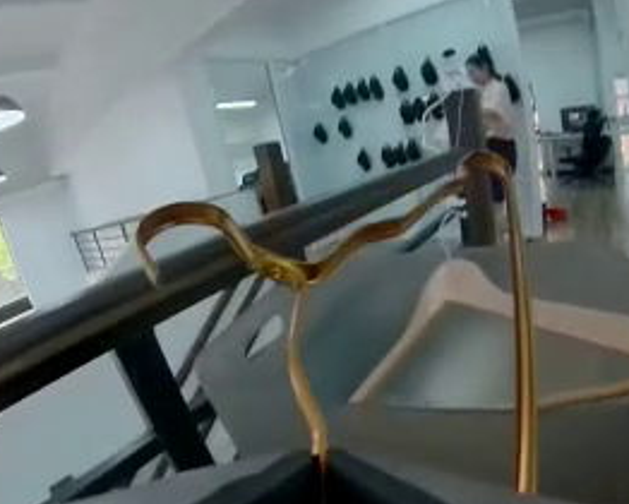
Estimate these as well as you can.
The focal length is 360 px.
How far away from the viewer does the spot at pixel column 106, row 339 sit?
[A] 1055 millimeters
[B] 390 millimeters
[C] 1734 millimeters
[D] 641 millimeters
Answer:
[B]
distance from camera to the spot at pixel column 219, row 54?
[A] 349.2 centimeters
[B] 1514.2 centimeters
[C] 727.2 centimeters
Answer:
[A]
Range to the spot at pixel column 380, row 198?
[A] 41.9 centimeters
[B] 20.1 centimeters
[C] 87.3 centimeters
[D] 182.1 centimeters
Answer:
[C]
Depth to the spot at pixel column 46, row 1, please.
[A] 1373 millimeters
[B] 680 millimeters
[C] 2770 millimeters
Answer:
[C]
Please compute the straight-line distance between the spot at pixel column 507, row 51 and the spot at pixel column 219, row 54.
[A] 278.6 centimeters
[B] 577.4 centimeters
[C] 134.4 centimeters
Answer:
[A]
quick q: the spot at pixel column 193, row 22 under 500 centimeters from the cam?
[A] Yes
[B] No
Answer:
[A]
